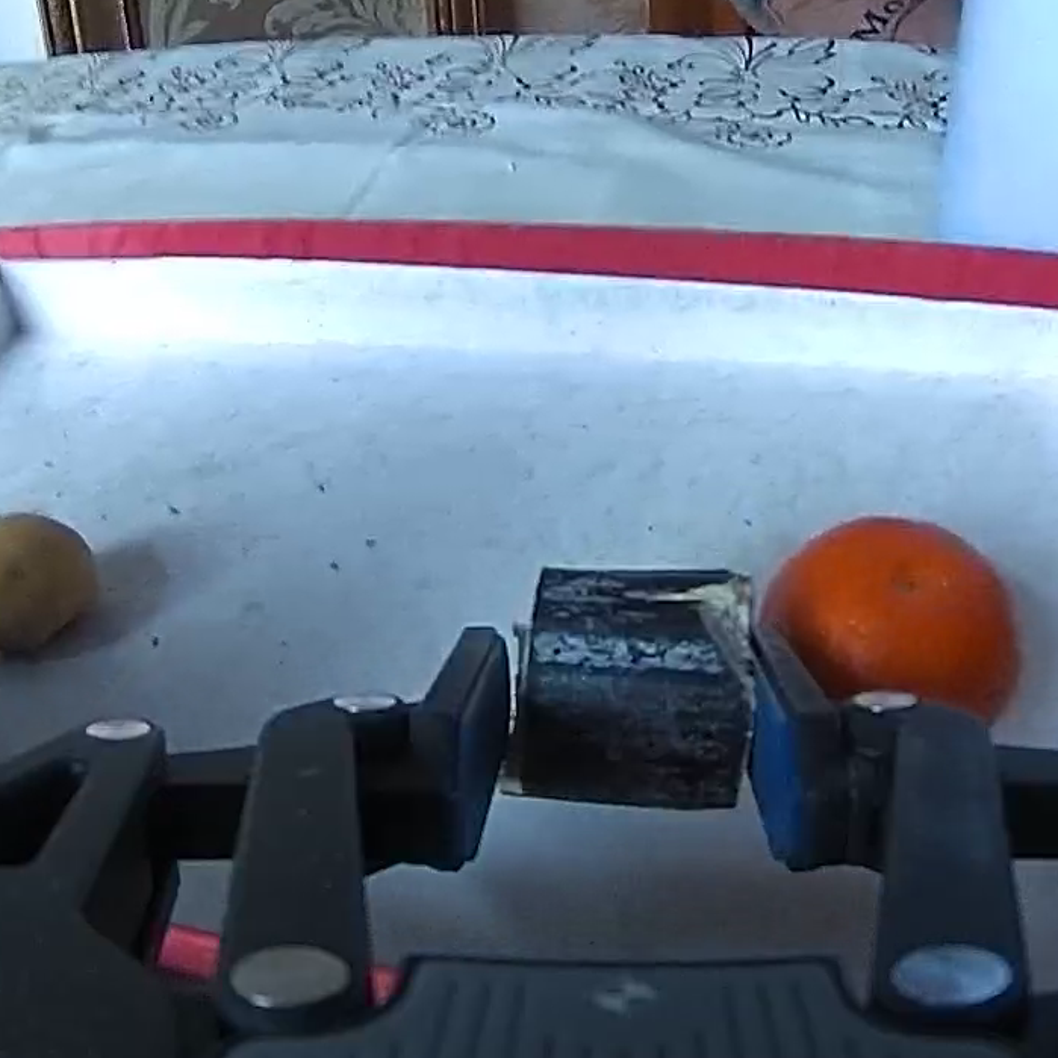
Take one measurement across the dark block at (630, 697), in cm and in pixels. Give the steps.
Actual size ≈ 2.9 cm
Edges: (623, 805), (639, 569)
Size in pixels = √((639 − 623)² + (805 − 569)²) = 237 px
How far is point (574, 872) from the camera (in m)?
0.163
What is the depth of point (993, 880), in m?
0.066
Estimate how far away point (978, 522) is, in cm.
22.8
